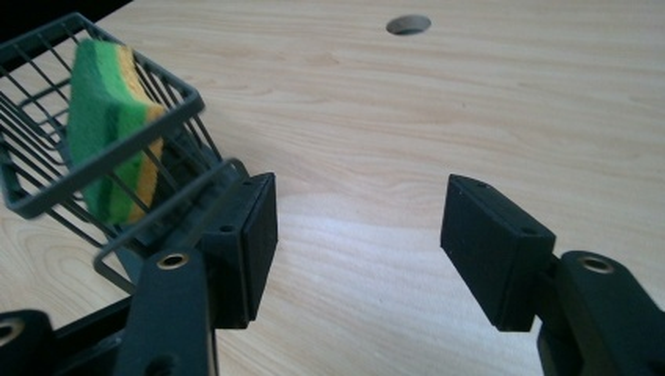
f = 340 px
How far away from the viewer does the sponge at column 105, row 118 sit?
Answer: About 173 mm
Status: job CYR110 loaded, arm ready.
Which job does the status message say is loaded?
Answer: Job CYR110
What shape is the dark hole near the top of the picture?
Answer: The hole is round, and looks oval from this angle.
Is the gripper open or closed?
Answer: The gripper is open.
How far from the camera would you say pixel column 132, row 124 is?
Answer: About 174 mm
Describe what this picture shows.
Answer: Two black gripper jaws are above a light wood-grain surface, with a green and yellow sponge in a dark wire basket on the left.
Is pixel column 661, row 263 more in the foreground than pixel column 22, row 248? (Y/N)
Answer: Y
